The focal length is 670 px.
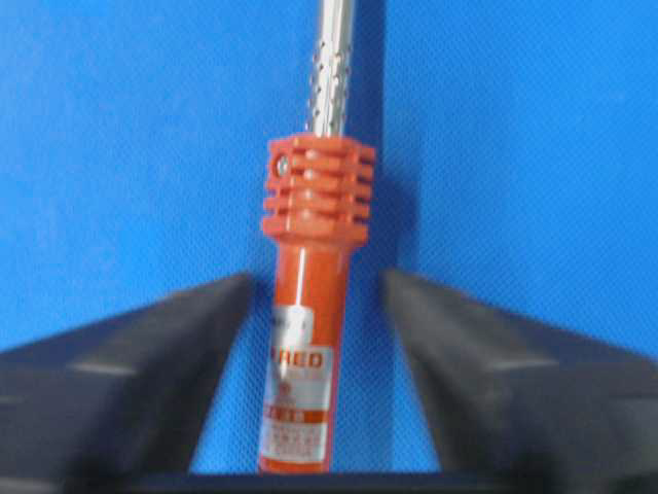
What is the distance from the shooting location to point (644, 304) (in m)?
0.154

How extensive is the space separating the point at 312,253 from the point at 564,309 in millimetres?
60

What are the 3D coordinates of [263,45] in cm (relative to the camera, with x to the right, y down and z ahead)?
(-1.4, -4.9, 15.4)

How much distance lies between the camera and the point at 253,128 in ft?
0.508

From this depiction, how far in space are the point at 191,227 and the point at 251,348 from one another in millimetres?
31

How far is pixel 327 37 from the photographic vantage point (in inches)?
6.15

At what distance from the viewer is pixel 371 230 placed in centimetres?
15.5

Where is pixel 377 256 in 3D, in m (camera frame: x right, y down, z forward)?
(0.012, 0.000, 0.155)

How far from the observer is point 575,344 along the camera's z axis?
0.095 meters

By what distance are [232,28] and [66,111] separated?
4.4cm

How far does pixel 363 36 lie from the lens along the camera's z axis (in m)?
0.154

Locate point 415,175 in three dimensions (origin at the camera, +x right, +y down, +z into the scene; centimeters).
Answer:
(2.1, -1.9, 15.5)

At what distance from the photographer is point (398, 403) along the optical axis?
0.512ft

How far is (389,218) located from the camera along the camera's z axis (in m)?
0.155

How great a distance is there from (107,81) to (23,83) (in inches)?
0.79

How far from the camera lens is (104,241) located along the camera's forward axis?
157mm

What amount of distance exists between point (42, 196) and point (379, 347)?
87 mm
